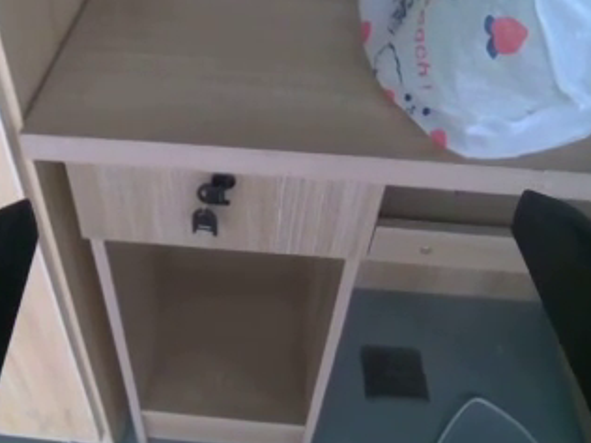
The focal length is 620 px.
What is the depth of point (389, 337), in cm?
114.9
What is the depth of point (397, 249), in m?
0.600
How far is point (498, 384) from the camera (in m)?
1.093
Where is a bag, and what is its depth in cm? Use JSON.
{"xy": [517, 36], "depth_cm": 41.0}
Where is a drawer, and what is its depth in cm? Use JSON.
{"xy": [292, 215], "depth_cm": 57.6}
